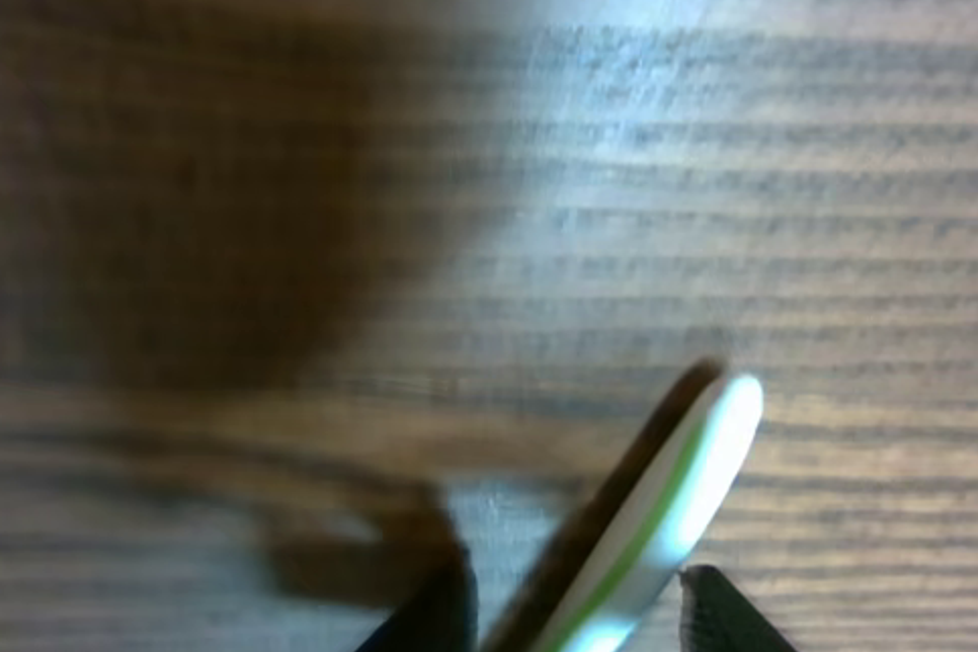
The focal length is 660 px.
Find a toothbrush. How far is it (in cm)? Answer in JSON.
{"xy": [650, 537], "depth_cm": 9.3}
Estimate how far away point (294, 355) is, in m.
0.079
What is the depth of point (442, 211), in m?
0.078
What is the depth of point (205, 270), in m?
0.073
